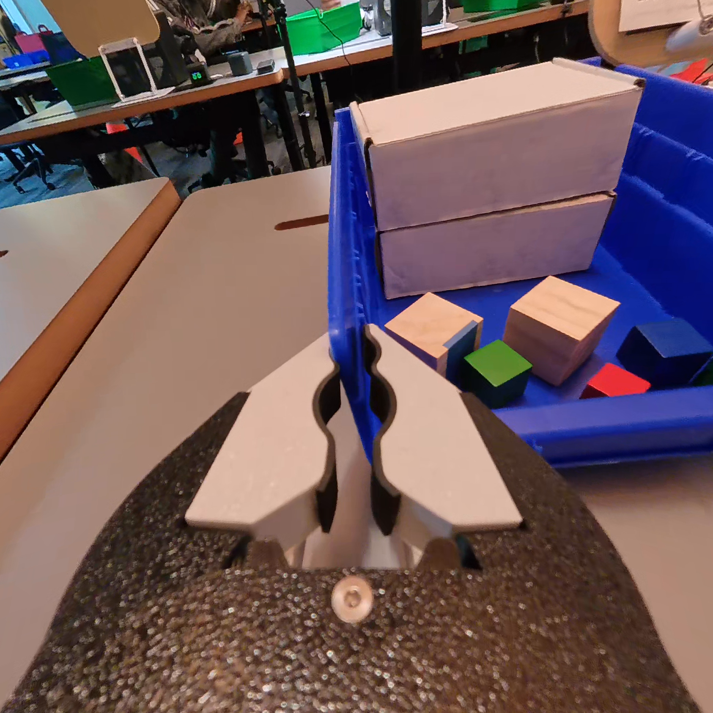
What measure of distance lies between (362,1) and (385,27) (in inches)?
9.88

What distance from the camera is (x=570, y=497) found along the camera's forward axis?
0.068 meters

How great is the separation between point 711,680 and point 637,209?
0.818 ft

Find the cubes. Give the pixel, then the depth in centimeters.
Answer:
(560, 326), 17.4 centimeters

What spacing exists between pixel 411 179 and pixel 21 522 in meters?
0.301

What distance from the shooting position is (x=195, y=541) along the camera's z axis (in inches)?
2.36

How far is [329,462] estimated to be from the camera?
0.075 metres

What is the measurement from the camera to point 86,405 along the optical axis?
0.248 metres

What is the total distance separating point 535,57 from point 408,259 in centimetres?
160.0

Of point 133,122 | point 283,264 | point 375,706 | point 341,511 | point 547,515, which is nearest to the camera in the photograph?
point 375,706

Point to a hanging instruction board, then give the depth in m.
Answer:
(674,12), 0.283 m

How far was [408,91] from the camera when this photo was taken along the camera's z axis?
632 millimetres

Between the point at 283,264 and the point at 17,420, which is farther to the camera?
the point at 283,264

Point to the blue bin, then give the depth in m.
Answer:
(634, 431), 0.122 m

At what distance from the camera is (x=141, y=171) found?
2181 millimetres

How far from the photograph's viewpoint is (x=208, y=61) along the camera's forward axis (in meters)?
1.739

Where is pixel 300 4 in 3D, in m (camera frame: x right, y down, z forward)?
(-0.282, -1.756, 1.762)

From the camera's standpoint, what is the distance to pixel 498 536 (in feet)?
0.201

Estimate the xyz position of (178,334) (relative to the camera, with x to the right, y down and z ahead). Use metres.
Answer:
(-0.151, -0.018, 0.289)

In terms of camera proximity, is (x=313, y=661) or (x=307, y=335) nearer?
(x=313, y=661)
